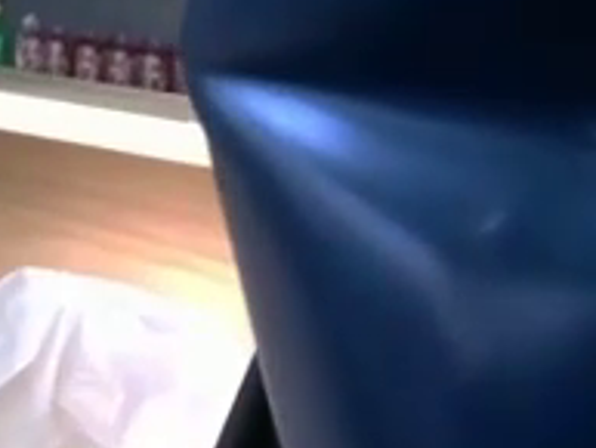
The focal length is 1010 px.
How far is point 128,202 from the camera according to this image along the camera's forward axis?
60.2 centimetres

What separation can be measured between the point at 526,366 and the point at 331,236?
12 mm

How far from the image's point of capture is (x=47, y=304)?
13.76 inches

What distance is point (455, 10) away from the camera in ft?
0.157

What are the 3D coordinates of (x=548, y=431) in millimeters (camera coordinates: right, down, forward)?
(13, 11, 52)

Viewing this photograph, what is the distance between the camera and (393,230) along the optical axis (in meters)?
0.050

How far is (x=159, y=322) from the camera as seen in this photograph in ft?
1.196

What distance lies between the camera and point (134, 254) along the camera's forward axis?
1.997 ft

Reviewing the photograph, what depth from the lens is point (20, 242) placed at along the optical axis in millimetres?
645

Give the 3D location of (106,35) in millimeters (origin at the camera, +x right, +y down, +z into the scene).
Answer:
(-393, -391, 2209)

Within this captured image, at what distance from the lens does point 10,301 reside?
0.342 meters

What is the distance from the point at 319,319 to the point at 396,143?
0.035ft

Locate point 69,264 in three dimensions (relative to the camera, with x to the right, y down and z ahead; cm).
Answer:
(-13.7, 2.6, 63.3)

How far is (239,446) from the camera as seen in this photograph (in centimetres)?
9.0
